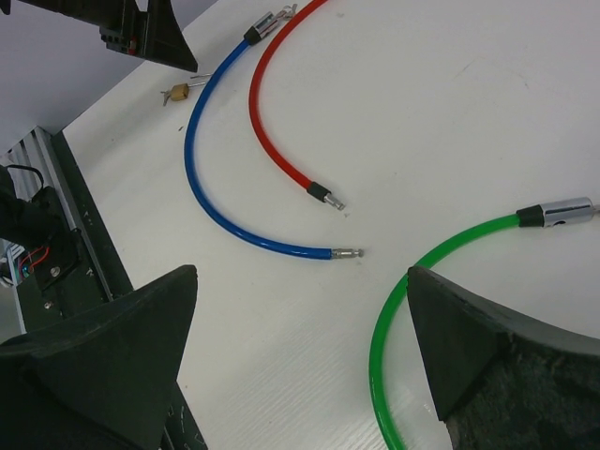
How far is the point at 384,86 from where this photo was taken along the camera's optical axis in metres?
0.486

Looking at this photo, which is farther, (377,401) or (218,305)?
(218,305)

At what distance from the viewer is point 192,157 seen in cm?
54.9

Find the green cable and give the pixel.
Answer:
(394, 309)

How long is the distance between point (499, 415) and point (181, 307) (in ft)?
0.331

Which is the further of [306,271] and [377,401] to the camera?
[306,271]

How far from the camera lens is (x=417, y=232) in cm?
38.6

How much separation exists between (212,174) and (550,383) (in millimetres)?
502

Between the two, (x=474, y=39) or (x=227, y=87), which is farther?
(x=227, y=87)

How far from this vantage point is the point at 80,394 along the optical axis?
0.072 meters

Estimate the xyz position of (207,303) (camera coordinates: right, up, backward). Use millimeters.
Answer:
(-114, -88, -436)

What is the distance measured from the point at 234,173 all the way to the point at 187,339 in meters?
0.225

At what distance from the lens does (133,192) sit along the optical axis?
1.850 ft

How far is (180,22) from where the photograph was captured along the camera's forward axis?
763 mm

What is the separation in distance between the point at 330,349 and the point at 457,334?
0.919 ft

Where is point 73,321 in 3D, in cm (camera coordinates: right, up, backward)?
(-5.6, -2.2, -8.8)

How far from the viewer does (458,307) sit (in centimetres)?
10.0

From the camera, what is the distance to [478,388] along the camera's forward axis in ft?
0.292
